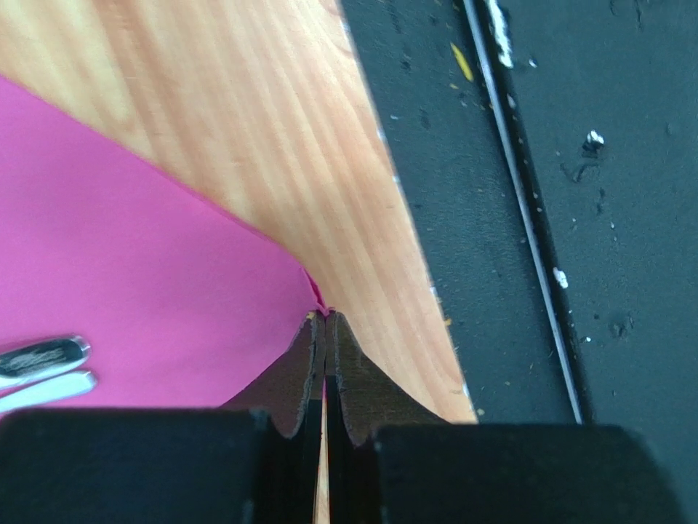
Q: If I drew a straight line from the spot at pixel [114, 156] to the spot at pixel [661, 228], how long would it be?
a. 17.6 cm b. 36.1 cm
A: a
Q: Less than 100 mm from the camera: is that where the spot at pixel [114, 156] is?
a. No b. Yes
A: a
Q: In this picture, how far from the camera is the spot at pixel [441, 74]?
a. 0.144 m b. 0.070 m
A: a
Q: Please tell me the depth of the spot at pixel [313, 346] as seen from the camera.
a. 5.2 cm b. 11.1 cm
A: b
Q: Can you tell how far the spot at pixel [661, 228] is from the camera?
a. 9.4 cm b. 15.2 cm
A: b
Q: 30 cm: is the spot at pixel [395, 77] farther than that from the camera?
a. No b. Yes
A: a
